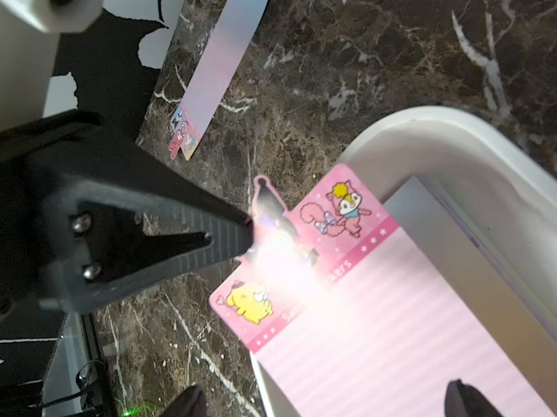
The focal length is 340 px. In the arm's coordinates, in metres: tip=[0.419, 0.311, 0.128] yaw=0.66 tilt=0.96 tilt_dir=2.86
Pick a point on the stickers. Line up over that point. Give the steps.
Stickers: pixel (395, 366)
Spot straight below the gripper: (423, 367)
Offset right in the image ≈ -0.011 m
Offset up in the image ≈ -0.001 m
Image right, in the arm's axes = (cos(yaw), sin(yaw)) = (cos(0.66), sin(0.66)) = (0.790, 0.613)
Image up, in the arm's axes = (-sin(yaw), cos(yaw)) = (-0.613, 0.790)
Move = offset right · image right + offset up · image up = -0.011 · (0.790, 0.613) + (-0.001) · (-0.613, 0.790) = (-0.008, -0.008) m
Goal = tip + move = (0.419, 0.311) + (-0.008, -0.008) = (0.411, 0.303) m
Length of the move = √((-0.008)² + (-0.008)²) = 0.011 m
Lined up before moving (within 0.02 m)? 0.011 < 0.02, so yes
